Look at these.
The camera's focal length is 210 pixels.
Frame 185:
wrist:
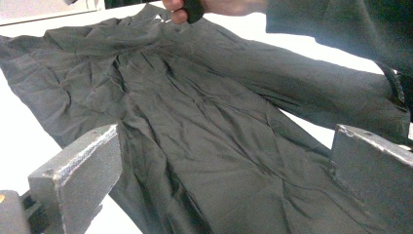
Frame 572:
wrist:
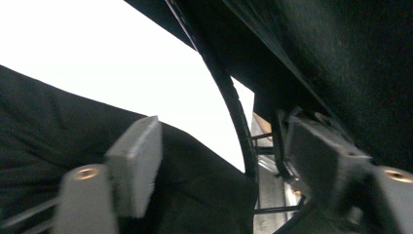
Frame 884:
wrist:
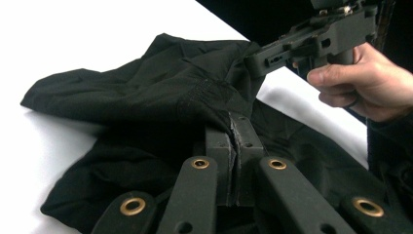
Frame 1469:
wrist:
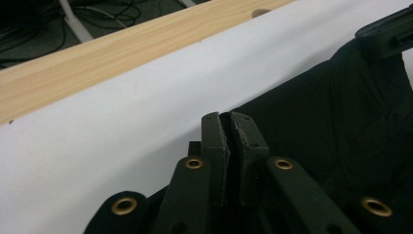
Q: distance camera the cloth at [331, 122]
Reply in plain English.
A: The distance between the camera and the cloth at [331, 122] comes out to 192 mm.
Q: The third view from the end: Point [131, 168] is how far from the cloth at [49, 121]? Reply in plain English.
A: Straight-line distance, the cloth at [49, 121] to point [131, 168]: 100 mm.
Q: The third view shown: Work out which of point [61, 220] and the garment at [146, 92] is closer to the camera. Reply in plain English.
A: Between point [61, 220] and the garment at [146, 92], the one more in the foreground is point [61, 220].
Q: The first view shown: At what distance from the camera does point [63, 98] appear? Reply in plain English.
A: The range from the camera to point [63, 98] is 214 mm.
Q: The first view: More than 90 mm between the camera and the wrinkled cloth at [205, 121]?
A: Yes
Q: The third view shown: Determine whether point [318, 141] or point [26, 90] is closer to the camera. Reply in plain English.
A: Between point [318, 141] and point [26, 90], the one that comes first in depth is point [26, 90].
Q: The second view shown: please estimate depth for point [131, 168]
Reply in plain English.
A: The camera sees point [131, 168] at a depth of 68 mm.
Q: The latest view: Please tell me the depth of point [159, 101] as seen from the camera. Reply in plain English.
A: The estimated depth of point [159, 101] from the camera is 202 mm.
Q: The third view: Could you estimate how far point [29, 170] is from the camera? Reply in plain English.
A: Seen from the camera, point [29, 170] lies at a depth of 121 mm.
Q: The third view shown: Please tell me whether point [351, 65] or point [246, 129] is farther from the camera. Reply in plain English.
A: Between point [351, 65] and point [246, 129], the one lying at greater depth is point [351, 65].
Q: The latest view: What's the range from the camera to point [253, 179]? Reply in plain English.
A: The distance between the camera and point [253, 179] comes out to 82 mm.
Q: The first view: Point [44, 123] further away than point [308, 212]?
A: Yes
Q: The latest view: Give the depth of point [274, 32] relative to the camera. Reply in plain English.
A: The photo places point [274, 32] at a depth of 281 mm.
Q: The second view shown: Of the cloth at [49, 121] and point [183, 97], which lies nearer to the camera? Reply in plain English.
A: Depth-wise, of the cloth at [49, 121] and point [183, 97], the nearer is the cloth at [49, 121].
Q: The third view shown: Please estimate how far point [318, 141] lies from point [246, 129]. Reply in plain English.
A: The distance from point [318, 141] to point [246, 129] is 190 mm.
